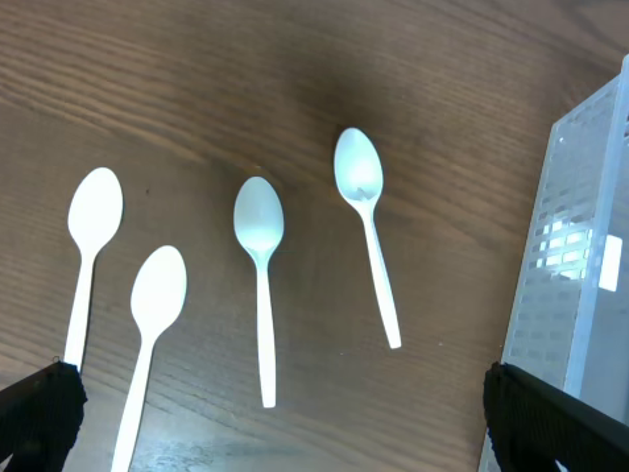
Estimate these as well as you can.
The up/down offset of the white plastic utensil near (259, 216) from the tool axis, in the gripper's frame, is 57 millimeters down.
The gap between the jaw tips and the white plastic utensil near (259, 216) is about 232 millimeters.
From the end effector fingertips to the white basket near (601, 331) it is 347 millimeters.
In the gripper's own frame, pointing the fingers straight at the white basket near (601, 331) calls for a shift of 252 millimeters right and 140 millimeters down.
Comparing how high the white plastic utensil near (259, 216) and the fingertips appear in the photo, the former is higher.
